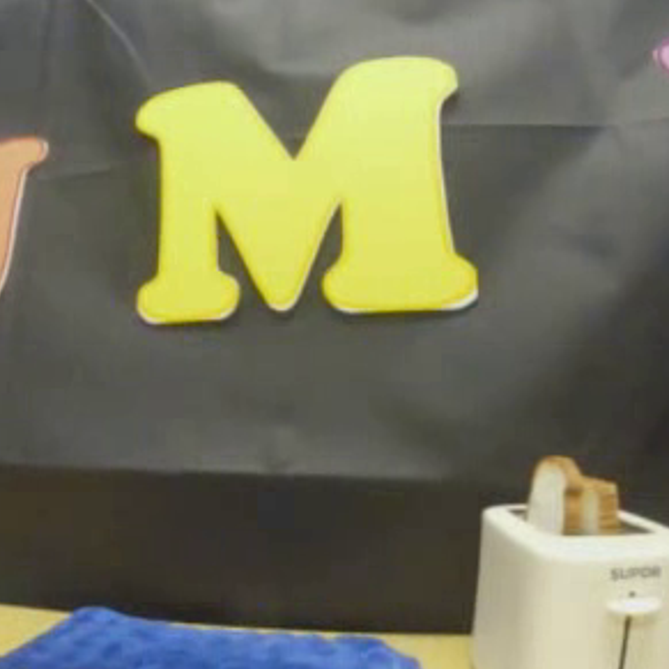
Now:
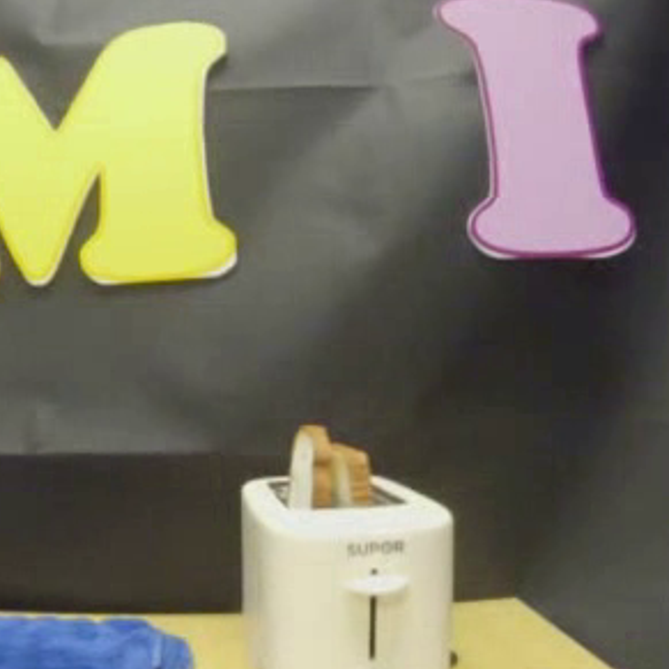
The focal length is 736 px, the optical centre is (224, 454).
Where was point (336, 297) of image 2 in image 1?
[574, 331]
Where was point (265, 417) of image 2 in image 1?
[504, 446]
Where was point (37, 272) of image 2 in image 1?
[280, 298]
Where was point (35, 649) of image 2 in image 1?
[277, 663]
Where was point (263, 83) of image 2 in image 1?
[494, 120]
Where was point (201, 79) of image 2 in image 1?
[435, 114]
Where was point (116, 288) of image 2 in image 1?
[359, 316]
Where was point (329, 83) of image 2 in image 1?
[558, 122]
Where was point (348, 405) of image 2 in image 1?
[582, 437]
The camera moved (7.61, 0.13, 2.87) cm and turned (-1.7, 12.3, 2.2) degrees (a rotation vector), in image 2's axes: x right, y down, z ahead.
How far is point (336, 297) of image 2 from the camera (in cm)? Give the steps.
In image 1: (574, 331)
Lens distortion: too large to triangulate
Depth ≈ 61.7 cm
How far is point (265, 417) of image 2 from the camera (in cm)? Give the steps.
In image 1: (504, 446)
Lens distortion: too large to triangulate
Depth ≈ 64.0 cm
